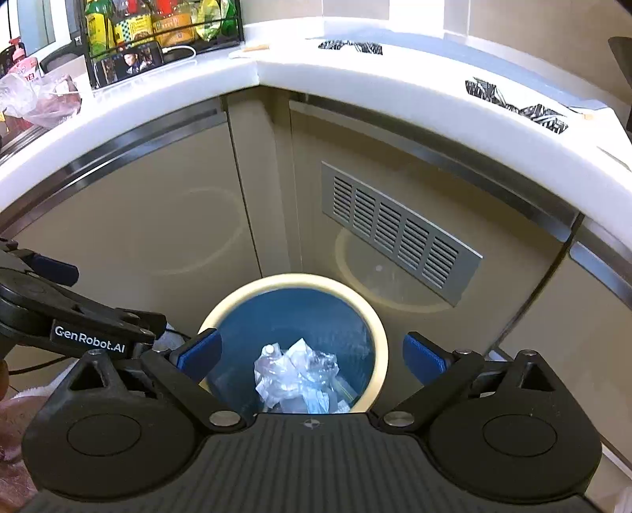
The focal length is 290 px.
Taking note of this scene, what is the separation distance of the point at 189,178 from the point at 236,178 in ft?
0.253

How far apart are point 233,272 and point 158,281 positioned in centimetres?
14.8

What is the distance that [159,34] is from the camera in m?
0.472

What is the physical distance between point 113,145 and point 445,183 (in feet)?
1.201

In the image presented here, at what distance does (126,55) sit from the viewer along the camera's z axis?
448 millimetres

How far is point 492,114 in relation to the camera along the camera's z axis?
15.6 cm

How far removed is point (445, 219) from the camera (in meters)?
0.267

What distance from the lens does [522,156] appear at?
0.155m

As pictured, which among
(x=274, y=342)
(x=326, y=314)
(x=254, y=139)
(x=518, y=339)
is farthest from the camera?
(x=274, y=342)

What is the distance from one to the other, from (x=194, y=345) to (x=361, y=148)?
276 millimetres

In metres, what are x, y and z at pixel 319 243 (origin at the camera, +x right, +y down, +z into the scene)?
(0.012, -0.036, 0.492)

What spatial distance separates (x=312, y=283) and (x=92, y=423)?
453 mm

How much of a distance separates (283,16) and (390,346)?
0.740 metres

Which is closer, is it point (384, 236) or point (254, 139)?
point (384, 236)

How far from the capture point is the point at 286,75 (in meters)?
0.295

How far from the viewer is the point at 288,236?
57.1cm

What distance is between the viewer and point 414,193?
11.13 inches

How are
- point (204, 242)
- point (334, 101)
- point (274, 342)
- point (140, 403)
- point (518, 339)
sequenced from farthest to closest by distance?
point (274, 342), point (204, 242), point (334, 101), point (518, 339), point (140, 403)

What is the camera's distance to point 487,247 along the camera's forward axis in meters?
0.242

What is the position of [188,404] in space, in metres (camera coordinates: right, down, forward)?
(-0.030, 0.033, 0.060)

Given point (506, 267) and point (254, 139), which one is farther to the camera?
point (254, 139)

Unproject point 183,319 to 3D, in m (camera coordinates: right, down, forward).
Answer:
(-0.244, 0.103, 0.514)

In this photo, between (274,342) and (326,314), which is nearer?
(326,314)
